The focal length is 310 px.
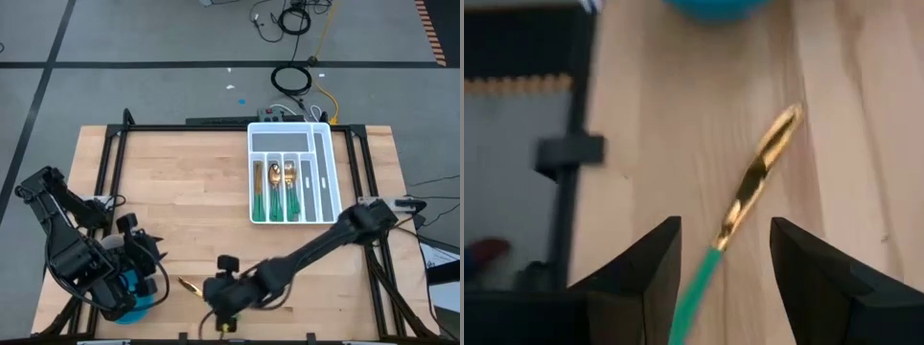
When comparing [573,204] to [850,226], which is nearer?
[850,226]

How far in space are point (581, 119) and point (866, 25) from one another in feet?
0.87

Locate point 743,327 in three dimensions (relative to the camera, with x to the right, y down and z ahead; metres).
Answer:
(0.033, 0.103, 0.203)

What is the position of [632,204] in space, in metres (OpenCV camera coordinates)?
(-0.048, 0.025, 0.240)

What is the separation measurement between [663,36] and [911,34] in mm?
221

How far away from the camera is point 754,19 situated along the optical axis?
11.30 inches

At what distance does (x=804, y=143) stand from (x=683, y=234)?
0.386 feet

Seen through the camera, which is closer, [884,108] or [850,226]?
[850,226]

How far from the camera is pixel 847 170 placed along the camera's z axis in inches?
9.05

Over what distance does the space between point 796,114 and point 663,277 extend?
0.21 m

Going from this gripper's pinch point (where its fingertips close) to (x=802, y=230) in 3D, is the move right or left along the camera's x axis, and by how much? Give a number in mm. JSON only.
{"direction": "right", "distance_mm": 21}

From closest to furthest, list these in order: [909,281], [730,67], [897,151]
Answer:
[909,281], [897,151], [730,67]

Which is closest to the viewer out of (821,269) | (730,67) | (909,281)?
(821,269)

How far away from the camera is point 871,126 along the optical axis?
239 mm

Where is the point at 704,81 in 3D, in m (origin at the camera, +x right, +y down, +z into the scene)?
(0.010, -0.079, 0.270)

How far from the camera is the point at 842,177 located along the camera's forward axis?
22.9 cm

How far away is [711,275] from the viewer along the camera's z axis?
215 mm

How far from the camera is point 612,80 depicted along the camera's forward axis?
0.28 m

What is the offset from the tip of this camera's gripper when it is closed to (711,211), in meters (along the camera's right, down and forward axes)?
(0.001, 0.010, 0.122)

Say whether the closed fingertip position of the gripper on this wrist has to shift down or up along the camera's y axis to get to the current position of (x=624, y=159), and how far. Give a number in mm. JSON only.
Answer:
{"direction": "up", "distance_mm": 30}

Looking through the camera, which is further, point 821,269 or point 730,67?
point 730,67

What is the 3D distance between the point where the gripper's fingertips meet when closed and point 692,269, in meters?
0.12

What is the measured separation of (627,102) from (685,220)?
0.12 meters

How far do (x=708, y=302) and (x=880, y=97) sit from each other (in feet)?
0.69

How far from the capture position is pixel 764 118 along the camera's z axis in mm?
252

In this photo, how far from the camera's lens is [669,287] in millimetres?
79

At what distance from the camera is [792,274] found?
0.280ft
